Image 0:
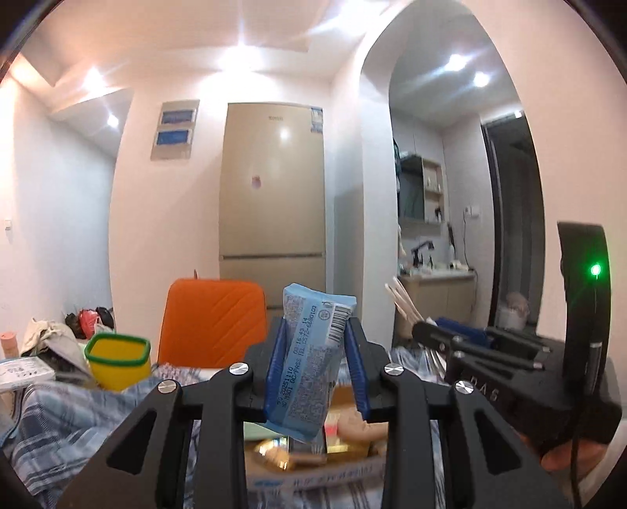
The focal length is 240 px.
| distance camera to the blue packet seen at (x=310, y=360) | 11 cm. |
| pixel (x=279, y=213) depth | 111 cm. |
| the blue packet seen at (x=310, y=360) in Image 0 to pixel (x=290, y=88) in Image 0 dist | 205 cm. |
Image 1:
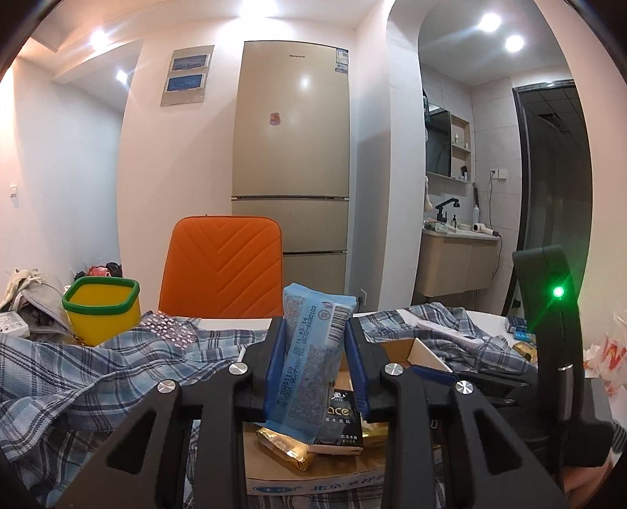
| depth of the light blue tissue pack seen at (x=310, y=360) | 11 cm. |
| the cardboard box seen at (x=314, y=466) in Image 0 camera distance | 22 cm. |
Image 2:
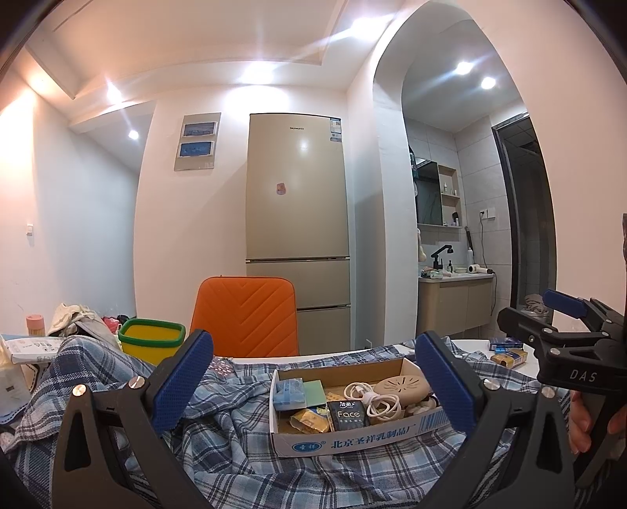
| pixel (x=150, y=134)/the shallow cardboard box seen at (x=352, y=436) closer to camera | The shallow cardboard box seen at (x=352, y=436). |
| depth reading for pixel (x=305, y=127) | 117 cm. |
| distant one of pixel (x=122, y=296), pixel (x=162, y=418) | Pixel (x=122, y=296). |
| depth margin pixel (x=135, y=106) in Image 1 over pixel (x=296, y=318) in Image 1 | 94 cm. |
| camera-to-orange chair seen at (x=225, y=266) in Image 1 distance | 60 cm. |
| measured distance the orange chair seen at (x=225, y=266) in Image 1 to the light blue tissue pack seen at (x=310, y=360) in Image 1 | 54 cm. |
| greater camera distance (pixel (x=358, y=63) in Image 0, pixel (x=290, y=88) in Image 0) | Pixel (x=290, y=88) in Image 0. |
